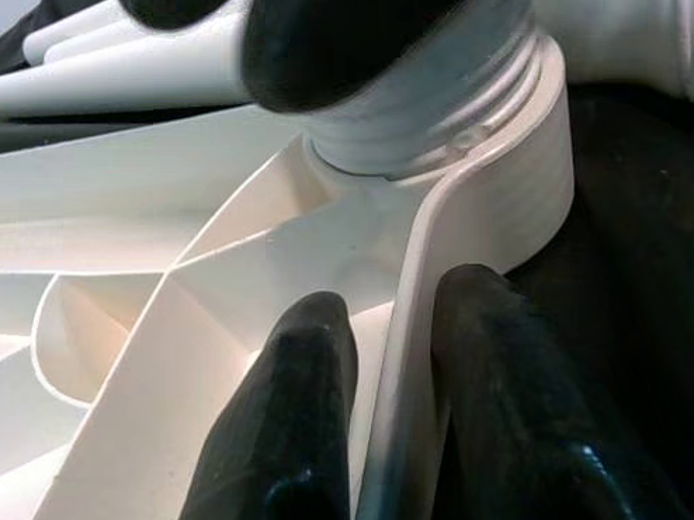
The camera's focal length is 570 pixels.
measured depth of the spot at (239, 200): 14.8 cm
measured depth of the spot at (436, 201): 9.7 cm
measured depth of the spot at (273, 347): 7.6 cm
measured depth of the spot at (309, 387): 6.8 cm
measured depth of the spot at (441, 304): 8.8 cm
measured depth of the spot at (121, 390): 11.8 cm
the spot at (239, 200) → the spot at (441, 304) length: 7.7 cm
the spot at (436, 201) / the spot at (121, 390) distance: 7.5 cm
